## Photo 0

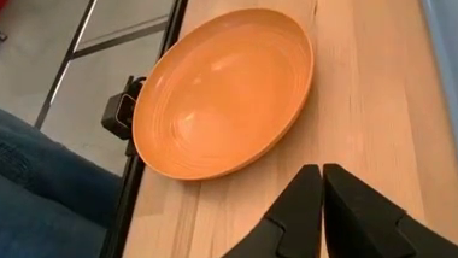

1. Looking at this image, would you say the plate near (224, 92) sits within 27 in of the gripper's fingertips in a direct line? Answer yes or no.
Yes.
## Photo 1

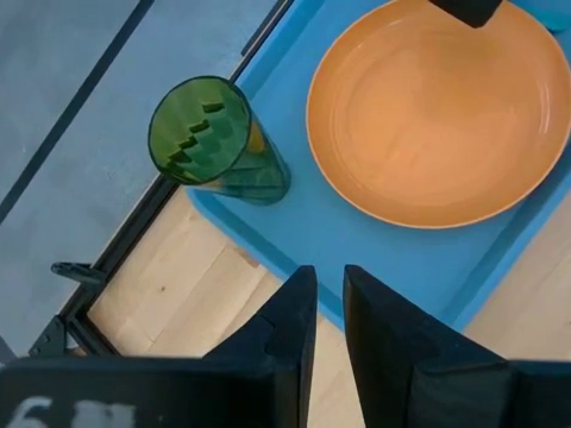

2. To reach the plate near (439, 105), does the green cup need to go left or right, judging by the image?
right
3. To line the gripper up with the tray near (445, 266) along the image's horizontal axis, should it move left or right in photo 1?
right
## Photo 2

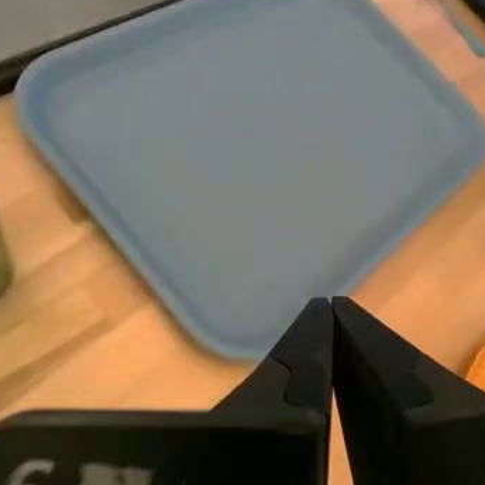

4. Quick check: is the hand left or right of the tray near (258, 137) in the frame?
right
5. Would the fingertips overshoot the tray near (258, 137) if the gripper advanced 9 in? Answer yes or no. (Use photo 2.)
No.
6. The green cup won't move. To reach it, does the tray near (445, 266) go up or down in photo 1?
up
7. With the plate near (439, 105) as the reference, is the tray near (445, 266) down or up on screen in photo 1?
down
